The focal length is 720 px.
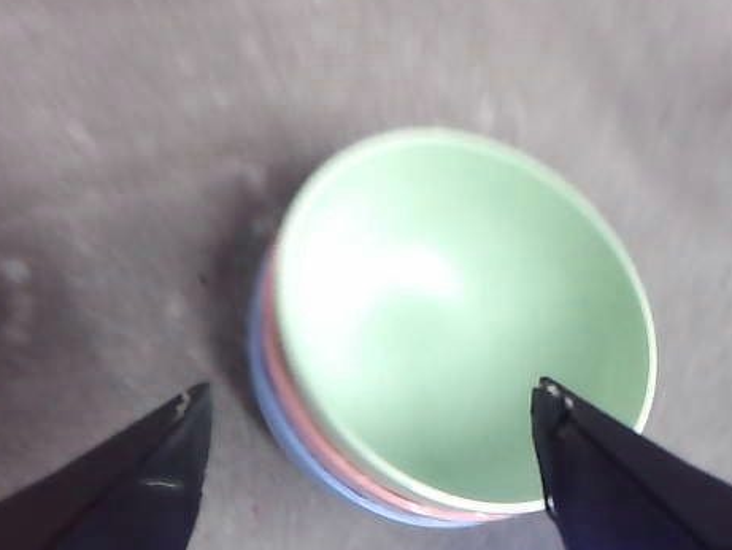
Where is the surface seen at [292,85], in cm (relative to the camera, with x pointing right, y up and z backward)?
(-4.3, 11.2, -42.2)

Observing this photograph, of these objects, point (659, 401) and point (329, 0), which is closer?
point (659, 401)

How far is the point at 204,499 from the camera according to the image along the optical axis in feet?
0.986

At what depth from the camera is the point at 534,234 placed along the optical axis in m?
0.320

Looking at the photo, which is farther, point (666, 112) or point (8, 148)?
point (666, 112)

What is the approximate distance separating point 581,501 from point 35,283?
288 mm

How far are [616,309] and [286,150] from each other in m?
0.198

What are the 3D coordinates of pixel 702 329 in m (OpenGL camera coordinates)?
(0.210, -0.034, -0.450)

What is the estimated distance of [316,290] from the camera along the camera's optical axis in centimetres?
31.4

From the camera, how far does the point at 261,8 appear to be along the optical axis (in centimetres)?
43.9

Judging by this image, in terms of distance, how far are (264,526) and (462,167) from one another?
24.5 centimetres

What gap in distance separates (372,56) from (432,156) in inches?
6.85

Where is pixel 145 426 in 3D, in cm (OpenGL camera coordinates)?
(-2.9, -2.0, -9.7)

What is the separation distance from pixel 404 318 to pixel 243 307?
0.256 feet

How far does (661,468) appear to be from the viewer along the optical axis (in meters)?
0.082

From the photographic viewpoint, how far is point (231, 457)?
313 millimetres

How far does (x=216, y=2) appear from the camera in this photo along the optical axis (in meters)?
0.429

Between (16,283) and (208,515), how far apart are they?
0.132 meters

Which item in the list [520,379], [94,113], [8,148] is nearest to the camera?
[520,379]

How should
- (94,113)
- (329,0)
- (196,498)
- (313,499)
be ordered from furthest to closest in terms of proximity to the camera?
(329,0) > (94,113) > (196,498) > (313,499)

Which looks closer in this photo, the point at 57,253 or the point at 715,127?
the point at 57,253

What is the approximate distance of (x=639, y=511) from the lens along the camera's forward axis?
0.262 feet

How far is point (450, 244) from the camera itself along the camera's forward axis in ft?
1.100
